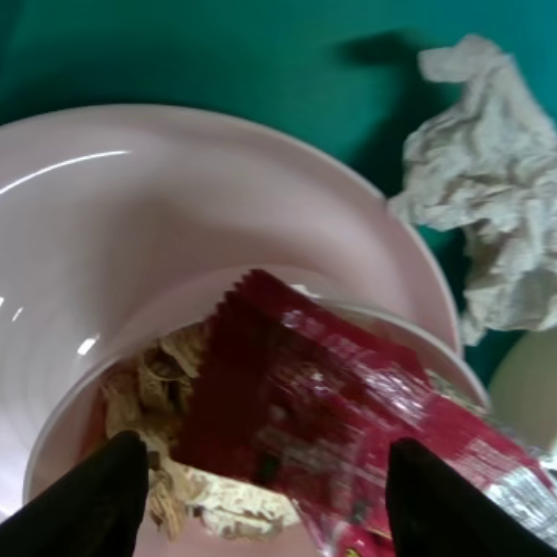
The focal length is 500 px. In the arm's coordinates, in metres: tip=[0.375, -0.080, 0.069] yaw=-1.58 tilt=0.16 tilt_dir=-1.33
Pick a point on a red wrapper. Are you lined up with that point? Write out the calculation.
Red wrapper: at (314, 392)
Going straight down, the gripper lands at: (263, 458)
Error right in the picture ≈ 0.010 m
Error up in the picture ≈ 0.012 m
Picture right, in the arm's axes = (cos(yaw), sin(yaw)) = (cos(-1.58), sin(-1.58)) = (-0.009, -1.000)
Picture up, in the arm's axes = (-sin(yaw), cos(yaw)) = (1.000, -0.009)
Move = error right · picture right + error up · picture up = 0.010 · (-0.009, -1.000) + 0.012 · (1.000, -0.009) = (0.012, -0.010) m
New position = tip + move = (0.375, -0.080) + (0.012, -0.010) = (0.387, -0.090) m
Length of the move = √(0.012² + (-0.010)²) = 0.016 m
Lined up (within 0.02 m)? 0.016 < 0.02, so yes
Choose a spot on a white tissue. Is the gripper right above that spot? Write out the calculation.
White tissue: at (537, 198)
Going straight down, the gripper lands at: (263, 458)
Error right in the picture ≈ 0.075 m
Error up in the picture ≈ 0.039 m
Picture right, in the arm's axes = (cos(yaw), sin(yaw)) = (cos(-1.58), sin(-1.58)) = (-0.009, -1.000)
Picture up, in the arm's axes = (-sin(yaw), cos(yaw)) = (1.000, -0.009)
Move = error right · picture right + error up · picture up = 0.075 · (-0.009, -1.000) + 0.039 · (1.000, -0.009) = (0.038, -0.075) m
New position = tip + move = (0.375, -0.080) + (0.038, -0.075) = (0.413, -0.155) m
Length of the move = √(0.038² + (-0.075)²) = 0.084 m
Lined up (within 0.02 m)? 0.084 ≥ 0.02, so no
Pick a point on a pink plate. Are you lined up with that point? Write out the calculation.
Pink plate: at (93, 206)
Going straight down, the gripper lands at: (263, 458)
Error right in the picture ≈ -0.036 m
Error up in the picture ≈ 0.034 m
Picture right, in the arm's axes = (cos(yaw), sin(yaw)) = (cos(-1.58), sin(-1.58)) = (-0.009, -1.000)
Picture up, in the arm's axes = (-sin(yaw), cos(yaw)) = (1.000, -0.009)
Move = error right · picture right + error up · picture up = -0.036 · (-0.009, -1.000) + 0.034 · (1.000, -0.009) = (0.034, 0.036) m
New position = tip + move = (0.375, -0.080) + (0.034, 0.036) = (0.409, -0.044) m
Length of the move = √(0.034² + 0.036²) = 0.050 m
Lined up (within 0.02 m)? 0.050 ≥ 0.02, so no
